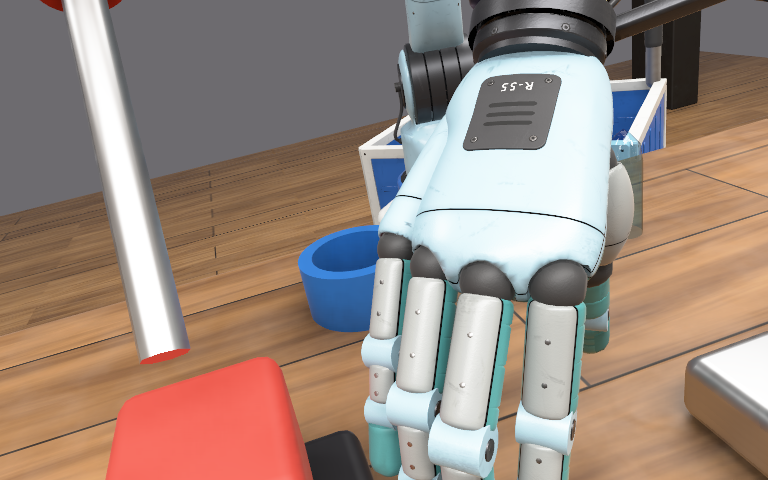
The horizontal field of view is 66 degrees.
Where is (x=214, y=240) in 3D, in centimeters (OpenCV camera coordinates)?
(-80.3, 0.2, 282.1)

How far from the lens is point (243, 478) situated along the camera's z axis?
0.224 metres

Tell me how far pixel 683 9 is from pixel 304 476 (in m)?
0.253

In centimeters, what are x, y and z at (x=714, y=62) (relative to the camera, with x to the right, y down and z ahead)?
(233.4, -125.3, 420.7)

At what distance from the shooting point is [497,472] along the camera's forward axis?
0.332 m

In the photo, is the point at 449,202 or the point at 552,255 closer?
the point at 552,255

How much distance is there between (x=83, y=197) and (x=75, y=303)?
1735 mm

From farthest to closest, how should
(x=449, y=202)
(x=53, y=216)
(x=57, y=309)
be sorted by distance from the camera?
(x=53, y=216), (x=57, y=309), (x=449, y=202)

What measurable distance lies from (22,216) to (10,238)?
42.8 centimetres

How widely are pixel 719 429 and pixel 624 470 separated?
0.054 meters

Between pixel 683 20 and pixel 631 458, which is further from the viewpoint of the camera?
pixel 683 20

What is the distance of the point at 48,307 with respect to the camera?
247.0 centimetres

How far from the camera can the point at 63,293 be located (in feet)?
8.442

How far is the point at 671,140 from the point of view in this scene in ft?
9.659

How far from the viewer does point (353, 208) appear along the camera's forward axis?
9.437ft

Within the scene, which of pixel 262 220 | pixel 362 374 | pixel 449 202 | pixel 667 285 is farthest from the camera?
pixel 262 220

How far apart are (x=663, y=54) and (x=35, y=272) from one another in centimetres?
347.1

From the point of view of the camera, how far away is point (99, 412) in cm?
44.9

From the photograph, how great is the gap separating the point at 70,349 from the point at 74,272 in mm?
2507

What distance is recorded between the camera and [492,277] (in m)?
0.211

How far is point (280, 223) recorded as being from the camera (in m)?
2.869

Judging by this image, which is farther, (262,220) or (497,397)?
(262,220)

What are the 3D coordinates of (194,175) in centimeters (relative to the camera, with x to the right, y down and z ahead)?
(-125.5, -42.7, 394.6)
